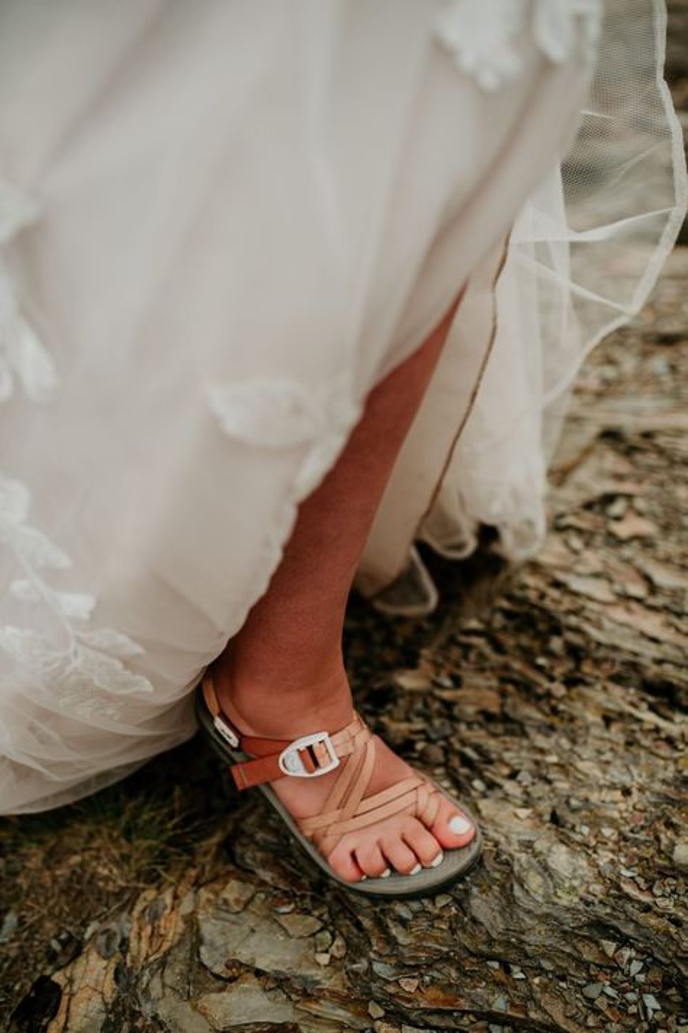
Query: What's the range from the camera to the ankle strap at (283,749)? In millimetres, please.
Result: 806mm
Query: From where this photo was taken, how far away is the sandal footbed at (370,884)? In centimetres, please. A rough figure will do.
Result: 80cm
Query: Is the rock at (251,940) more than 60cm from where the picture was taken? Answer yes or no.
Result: yes
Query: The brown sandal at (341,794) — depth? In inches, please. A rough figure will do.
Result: 32in
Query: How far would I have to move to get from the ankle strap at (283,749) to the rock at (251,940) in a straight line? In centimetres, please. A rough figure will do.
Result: 13cm
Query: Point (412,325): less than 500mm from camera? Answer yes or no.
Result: no
